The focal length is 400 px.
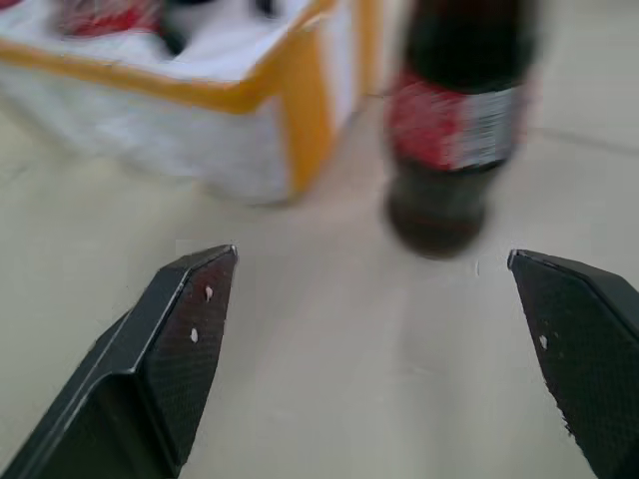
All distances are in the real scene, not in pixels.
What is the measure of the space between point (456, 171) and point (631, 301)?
0.328 ft

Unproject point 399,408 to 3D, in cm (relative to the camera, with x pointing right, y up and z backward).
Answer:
(4.0, -8.0, -18.2)

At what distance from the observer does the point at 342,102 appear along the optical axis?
0.845 ft

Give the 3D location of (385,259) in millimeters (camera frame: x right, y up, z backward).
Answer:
(41, -13, -224)

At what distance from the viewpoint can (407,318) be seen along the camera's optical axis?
203 mm

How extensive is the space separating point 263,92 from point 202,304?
126 mm

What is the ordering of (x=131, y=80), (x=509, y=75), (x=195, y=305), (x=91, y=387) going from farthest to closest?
1. (x=131, y=80)
2. (x=509, y=75)
3. (x=195, y=305)
4. (x=91, y=387)

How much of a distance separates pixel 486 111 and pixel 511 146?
27 mm

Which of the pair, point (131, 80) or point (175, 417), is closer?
point (175, 417)

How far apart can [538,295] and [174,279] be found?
79 millimetres

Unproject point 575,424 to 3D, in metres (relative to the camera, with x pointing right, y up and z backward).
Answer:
(0.050, -0.036, -0.074)

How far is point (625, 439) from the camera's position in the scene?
0.062 meters

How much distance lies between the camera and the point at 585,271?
0.250ft

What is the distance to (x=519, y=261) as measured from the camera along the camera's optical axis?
0.097 m

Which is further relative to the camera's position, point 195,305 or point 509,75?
point 509,75

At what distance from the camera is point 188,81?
0.172 meters

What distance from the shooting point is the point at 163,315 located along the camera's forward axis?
6.4cm

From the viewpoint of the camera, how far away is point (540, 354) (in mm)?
87

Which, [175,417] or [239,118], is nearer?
[175,417]

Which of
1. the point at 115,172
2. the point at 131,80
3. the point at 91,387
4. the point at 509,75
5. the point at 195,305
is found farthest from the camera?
the point at 115,172

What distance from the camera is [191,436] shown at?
0.232ft
